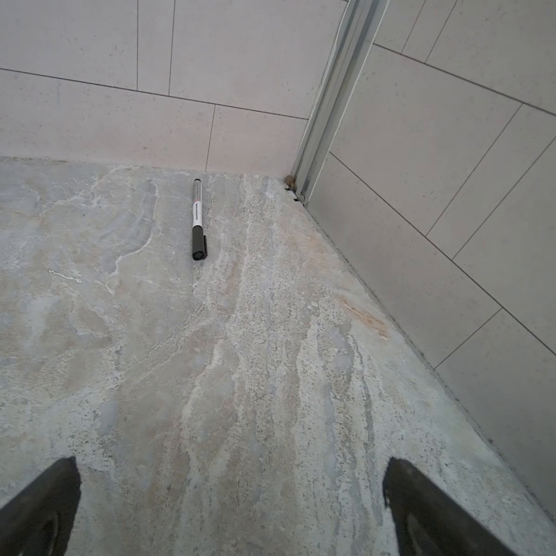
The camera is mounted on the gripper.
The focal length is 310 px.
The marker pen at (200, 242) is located 22.2 centimeters from the end effector's fingertips.
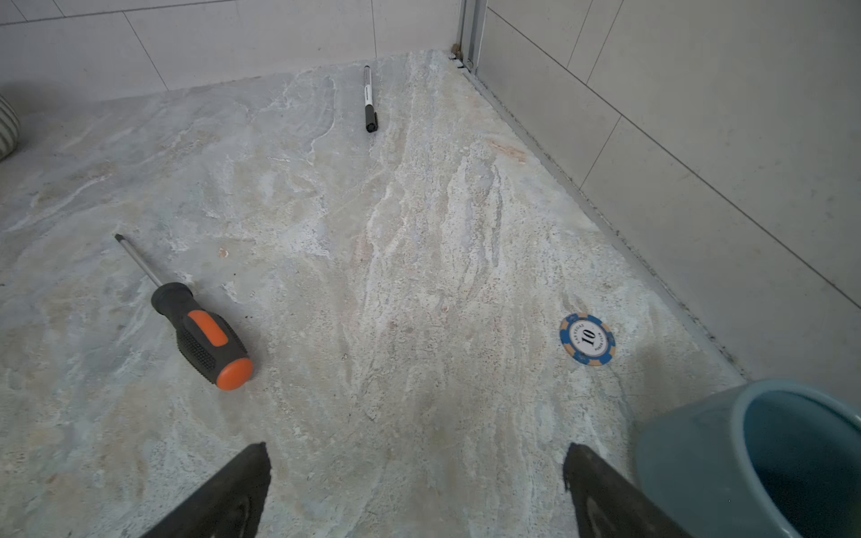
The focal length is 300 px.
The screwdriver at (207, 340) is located 16.4 centimeters from the end effector's fingertips.
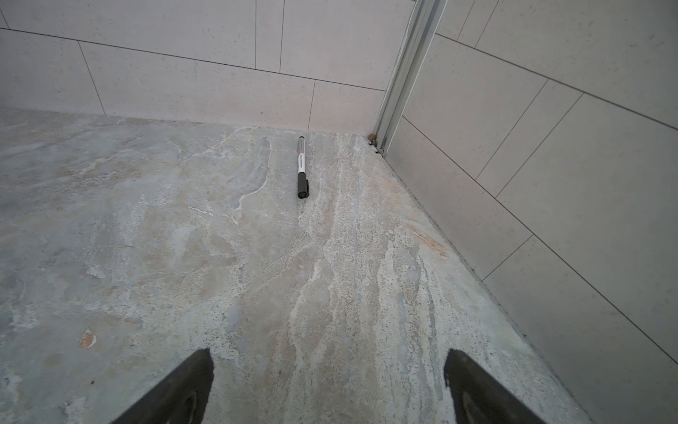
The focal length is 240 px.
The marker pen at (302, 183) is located 22.5 centimeters from the end effector's fingertips.
